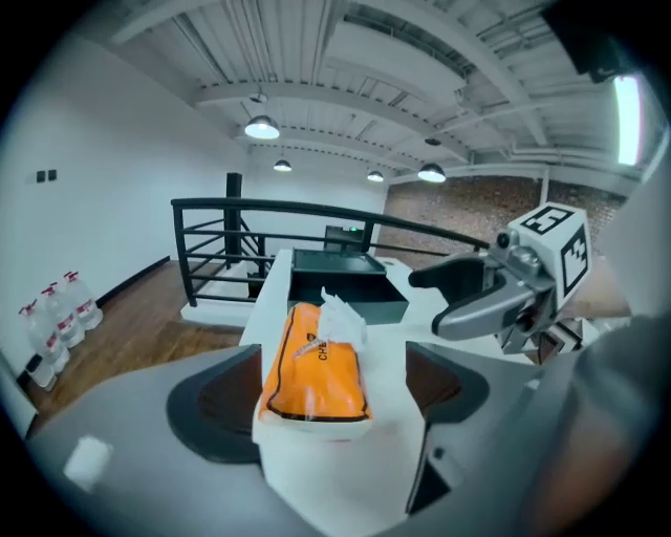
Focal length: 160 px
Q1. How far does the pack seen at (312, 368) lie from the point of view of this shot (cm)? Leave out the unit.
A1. 12

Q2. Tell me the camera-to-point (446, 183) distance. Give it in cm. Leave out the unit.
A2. 337

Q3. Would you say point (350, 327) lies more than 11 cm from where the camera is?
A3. yes

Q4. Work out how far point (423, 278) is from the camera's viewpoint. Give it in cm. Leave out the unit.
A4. 19

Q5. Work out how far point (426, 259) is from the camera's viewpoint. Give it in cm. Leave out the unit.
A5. 394

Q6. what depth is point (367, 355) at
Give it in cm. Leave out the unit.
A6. 24

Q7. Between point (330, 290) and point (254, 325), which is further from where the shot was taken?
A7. point (330, 290)

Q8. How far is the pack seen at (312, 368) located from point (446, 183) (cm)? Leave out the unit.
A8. 494

